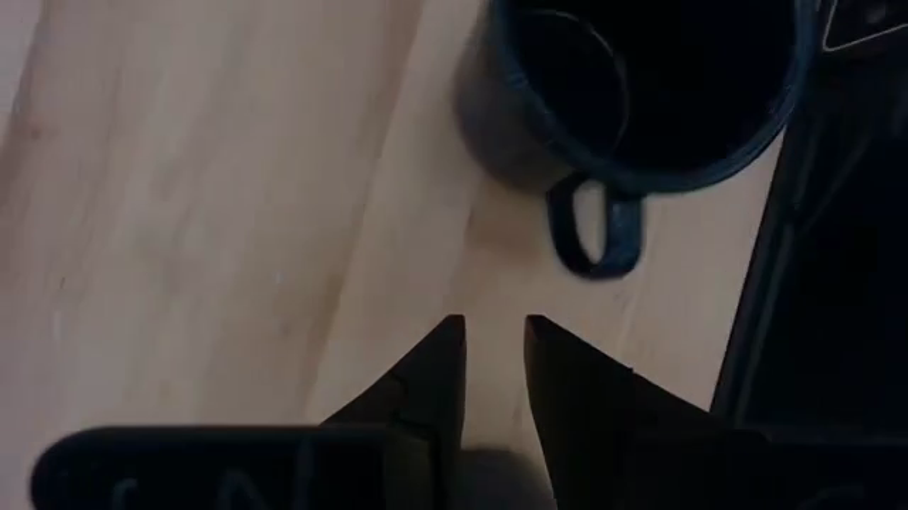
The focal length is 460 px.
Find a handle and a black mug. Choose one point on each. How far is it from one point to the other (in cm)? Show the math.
Handle: pixel (619, 210), depth ≈ 14.6 cm
Black mug: pixel (629, 94), depth ≈ 22.0 cm
Difference across the image ≈ 7.1 cm
Depth difference = 22.0 - 14.6 = 7.4 cm
Distance = √(difference across the image² + depth difference²) = √(7.1² + 7.4²) = 10.3 cm
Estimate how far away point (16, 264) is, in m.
0.179
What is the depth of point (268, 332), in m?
0.200
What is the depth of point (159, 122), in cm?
18.8
